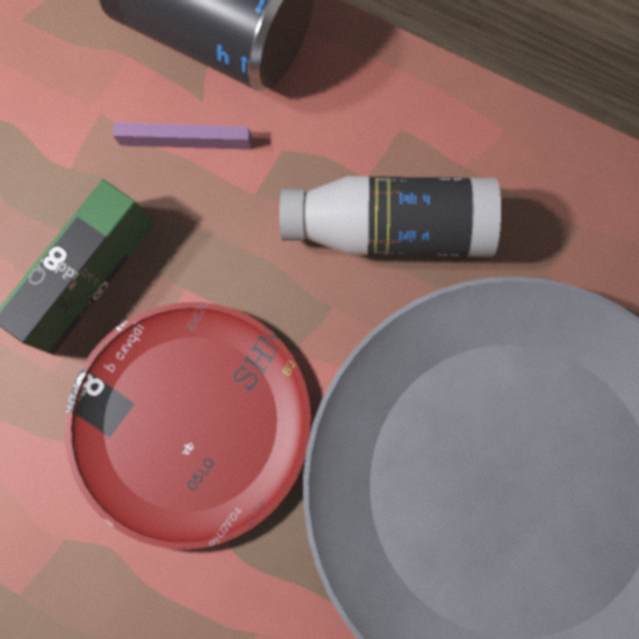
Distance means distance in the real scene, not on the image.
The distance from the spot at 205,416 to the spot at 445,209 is 7 inches.
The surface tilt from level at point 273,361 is 21°.
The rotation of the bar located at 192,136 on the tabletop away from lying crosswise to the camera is 2°.
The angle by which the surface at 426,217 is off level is 21°.
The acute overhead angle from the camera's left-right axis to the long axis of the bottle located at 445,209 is 1°.
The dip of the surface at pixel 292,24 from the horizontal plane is 90°.
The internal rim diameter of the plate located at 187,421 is 5 inches.
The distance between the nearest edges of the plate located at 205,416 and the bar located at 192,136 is 4 inches.
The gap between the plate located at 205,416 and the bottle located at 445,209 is 2 inches.
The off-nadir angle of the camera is 12°.
